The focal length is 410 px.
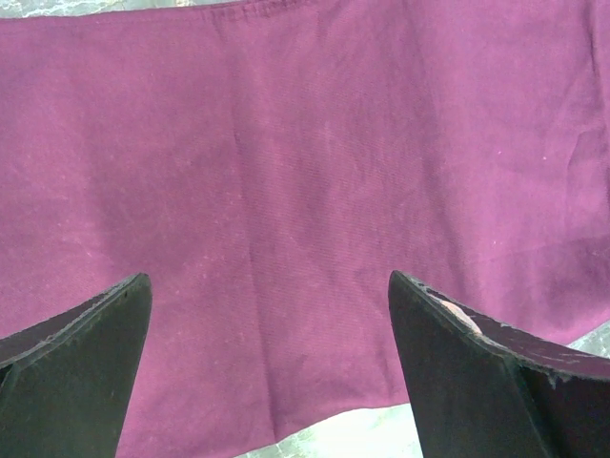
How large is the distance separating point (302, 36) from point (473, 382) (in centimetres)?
24.9

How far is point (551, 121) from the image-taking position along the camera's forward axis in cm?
32.8

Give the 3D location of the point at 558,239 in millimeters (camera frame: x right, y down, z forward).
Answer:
(187, 7, 319)

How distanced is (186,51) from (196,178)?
8.5 centimetres

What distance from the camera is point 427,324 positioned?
113mm

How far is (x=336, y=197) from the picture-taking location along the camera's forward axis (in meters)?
0.285

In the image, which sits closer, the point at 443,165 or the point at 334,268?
the point at 443,165

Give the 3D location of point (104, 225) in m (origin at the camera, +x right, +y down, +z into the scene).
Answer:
(-0.128, -0.002, 0.253)

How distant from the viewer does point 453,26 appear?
270mm

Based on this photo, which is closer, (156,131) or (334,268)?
(156,131)

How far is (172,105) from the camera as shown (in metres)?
0.267

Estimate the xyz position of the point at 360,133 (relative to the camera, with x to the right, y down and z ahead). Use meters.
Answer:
(0.037, -0.064, 0.278)

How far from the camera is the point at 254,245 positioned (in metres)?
0.282

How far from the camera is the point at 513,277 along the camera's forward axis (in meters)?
0.279

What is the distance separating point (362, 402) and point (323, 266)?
101 millimetres

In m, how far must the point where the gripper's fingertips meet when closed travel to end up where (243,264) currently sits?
0.135

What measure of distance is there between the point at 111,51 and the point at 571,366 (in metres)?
0.284

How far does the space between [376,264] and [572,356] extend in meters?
0.208

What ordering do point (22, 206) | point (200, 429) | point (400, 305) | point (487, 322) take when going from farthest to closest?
point (200, 429) > point (22, 206) > point (400, 305) > point (487, 322)

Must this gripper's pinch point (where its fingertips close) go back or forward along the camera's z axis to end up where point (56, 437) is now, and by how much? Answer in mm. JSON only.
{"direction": "back", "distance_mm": 69}

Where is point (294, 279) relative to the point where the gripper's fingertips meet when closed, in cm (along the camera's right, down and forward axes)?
(0.6, 1.6, 13.9)

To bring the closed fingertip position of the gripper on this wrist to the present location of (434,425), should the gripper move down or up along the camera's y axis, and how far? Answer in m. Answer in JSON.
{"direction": "down", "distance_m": 0.032}

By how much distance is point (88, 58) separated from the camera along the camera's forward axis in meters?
0.251

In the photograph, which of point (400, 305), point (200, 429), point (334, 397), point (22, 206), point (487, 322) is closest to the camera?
point (487, 322)

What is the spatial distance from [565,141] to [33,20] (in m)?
0.386

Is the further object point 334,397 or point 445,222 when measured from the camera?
point 334,397

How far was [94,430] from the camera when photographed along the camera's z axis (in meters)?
0.098
